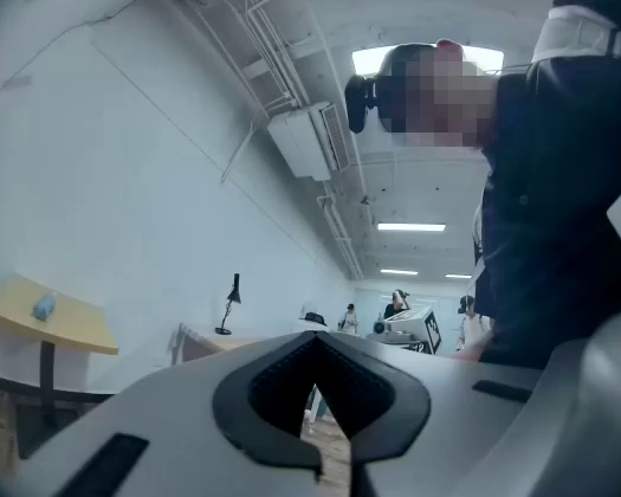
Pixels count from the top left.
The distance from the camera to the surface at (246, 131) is 69.2 in.
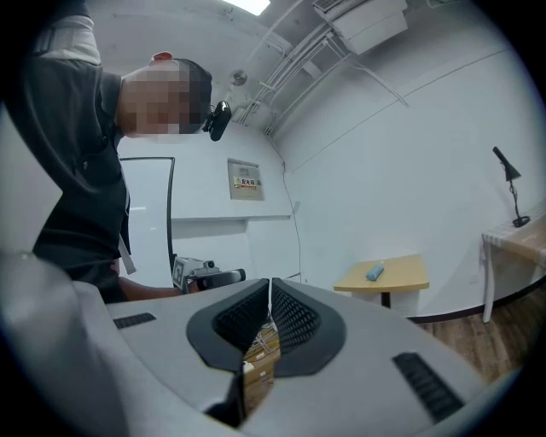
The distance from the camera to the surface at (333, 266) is 56.6 in.
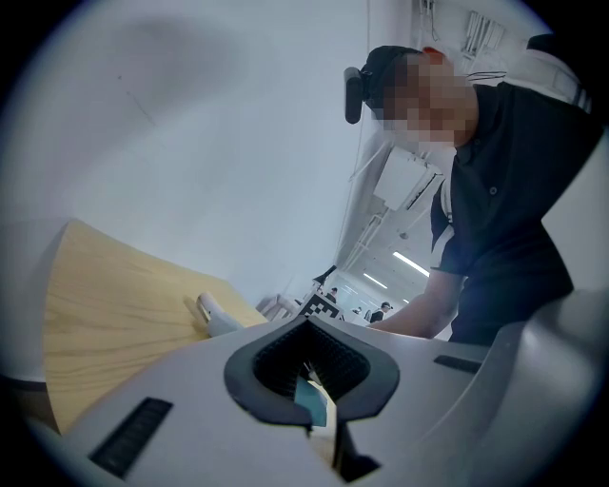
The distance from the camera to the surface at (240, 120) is 12.1 in.
